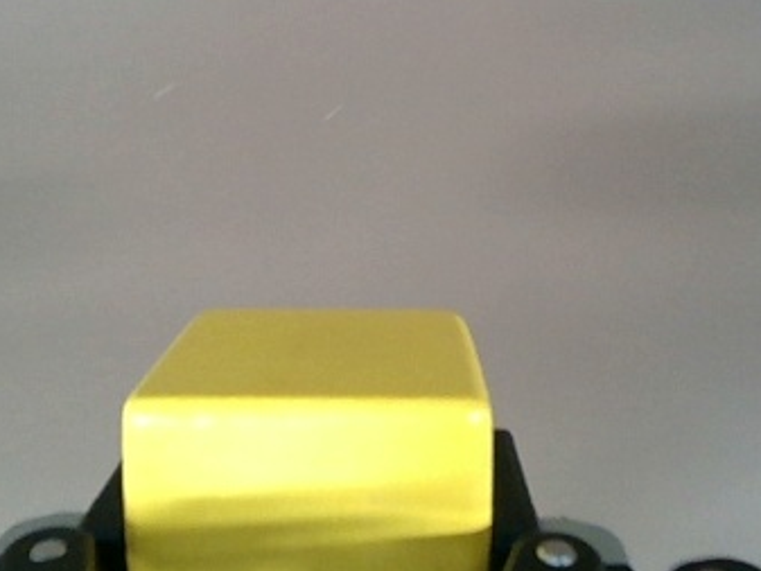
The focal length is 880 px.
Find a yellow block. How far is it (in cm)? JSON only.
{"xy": [310, 447], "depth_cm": 12.6}
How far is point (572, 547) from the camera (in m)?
0.12
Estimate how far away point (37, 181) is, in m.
0.53
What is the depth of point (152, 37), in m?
0.50
